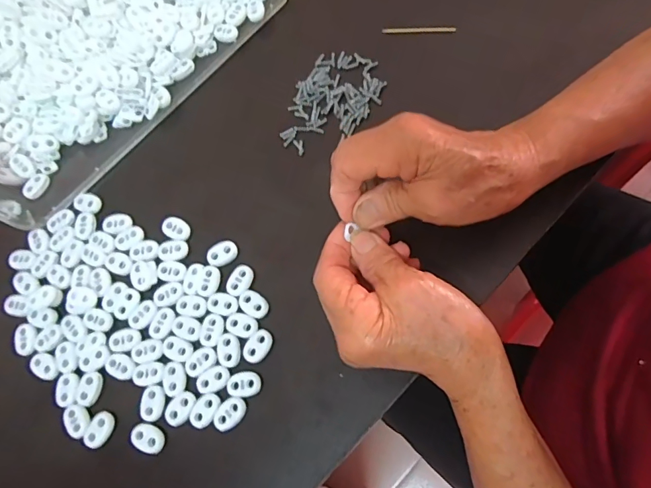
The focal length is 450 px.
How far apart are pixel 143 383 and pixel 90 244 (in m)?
0.117

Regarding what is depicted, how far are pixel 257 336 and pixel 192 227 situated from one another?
10.0cm

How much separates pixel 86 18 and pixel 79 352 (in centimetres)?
27.1

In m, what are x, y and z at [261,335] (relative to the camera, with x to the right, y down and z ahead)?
(-0.043, 0.062, 0.309)

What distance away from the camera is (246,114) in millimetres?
370

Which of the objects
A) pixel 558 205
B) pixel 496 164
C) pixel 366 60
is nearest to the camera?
pixel 496 164

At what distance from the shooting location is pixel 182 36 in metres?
0.388

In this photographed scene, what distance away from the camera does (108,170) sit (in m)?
0.383

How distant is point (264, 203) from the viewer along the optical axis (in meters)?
0.344

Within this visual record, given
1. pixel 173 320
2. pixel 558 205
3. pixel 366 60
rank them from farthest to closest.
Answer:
pixel 366 60 → pixel 173 320 → pixel 558 205

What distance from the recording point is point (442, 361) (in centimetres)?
22.9

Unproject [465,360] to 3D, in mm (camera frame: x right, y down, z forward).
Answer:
(72, 60, 228)

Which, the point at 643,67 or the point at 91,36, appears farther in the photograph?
the point at 91,36

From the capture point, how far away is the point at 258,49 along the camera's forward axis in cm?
39.1

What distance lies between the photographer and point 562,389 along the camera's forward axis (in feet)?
1.275

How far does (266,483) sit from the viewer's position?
279 mm

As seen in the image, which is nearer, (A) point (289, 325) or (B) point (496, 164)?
(B) point (496, 164)

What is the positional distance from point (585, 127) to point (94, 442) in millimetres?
361

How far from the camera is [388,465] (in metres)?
0.987

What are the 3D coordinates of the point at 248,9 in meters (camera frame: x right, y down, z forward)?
(-0.065, -0.201, 0.393)

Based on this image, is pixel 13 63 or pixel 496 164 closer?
pixel 496 164

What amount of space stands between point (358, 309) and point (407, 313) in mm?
25

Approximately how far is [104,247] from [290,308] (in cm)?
15.4
